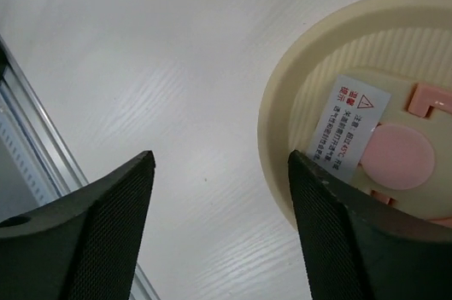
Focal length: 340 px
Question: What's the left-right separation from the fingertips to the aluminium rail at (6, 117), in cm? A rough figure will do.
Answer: left by 29 centimeters

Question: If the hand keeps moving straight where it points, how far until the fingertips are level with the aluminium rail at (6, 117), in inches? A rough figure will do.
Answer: 8 inches

